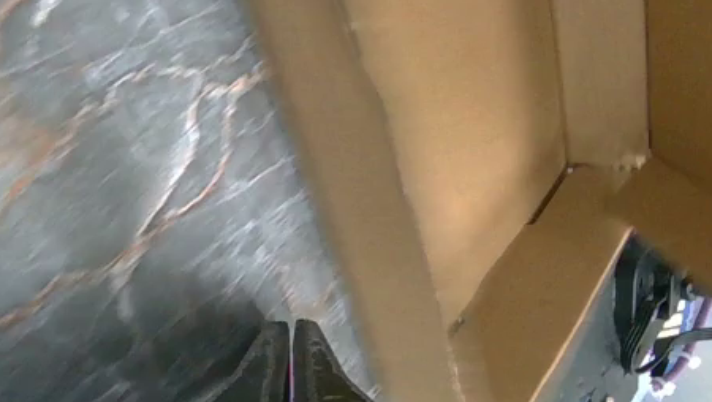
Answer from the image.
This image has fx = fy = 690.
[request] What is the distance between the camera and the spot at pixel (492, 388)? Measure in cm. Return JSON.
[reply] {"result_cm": 19.9}
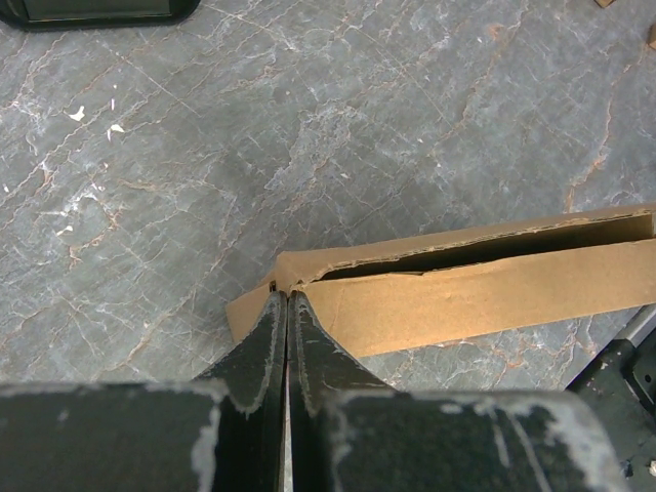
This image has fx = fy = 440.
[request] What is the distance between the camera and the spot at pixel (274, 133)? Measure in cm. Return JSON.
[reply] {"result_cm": 31.4}
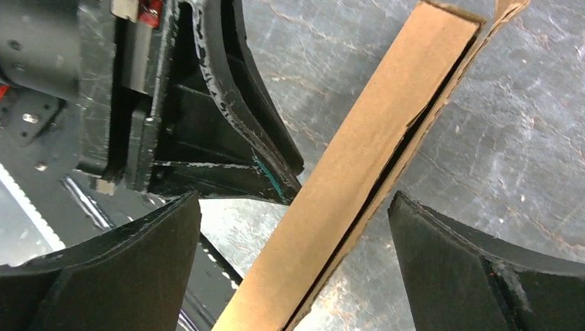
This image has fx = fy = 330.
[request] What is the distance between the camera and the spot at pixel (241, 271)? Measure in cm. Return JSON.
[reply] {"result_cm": 30.9}
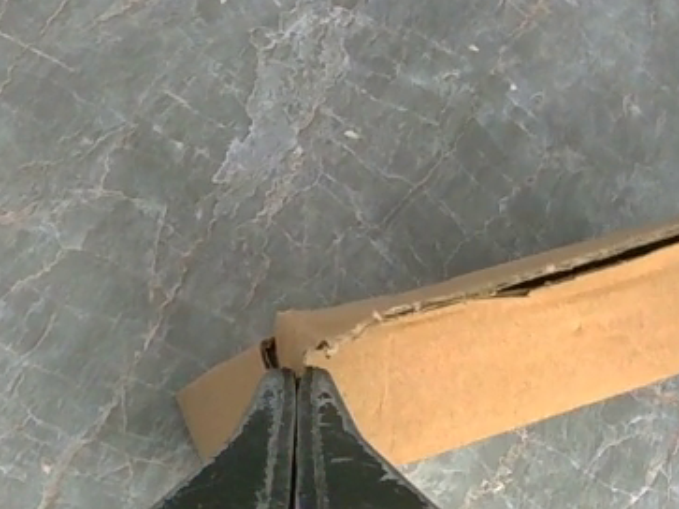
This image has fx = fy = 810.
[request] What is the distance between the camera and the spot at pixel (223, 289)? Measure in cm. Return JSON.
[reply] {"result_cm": 29.4}
